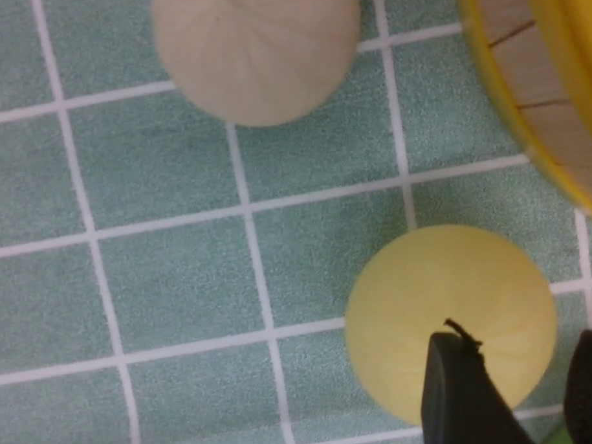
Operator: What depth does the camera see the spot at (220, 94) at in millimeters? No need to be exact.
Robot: About 143 millimetres from the camera.
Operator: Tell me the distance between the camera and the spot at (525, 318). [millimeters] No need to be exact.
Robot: Somewhere near 141 millimetres.
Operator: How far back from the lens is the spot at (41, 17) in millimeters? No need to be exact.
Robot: Approximately 171 millimetres.
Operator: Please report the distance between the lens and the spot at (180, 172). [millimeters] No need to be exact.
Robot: Estimated at 176 millimetres.
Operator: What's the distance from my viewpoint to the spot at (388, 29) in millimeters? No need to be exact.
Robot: Looks like 168 millimetres.
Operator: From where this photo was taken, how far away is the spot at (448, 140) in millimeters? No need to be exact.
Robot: Estimated at 171 millimetres.
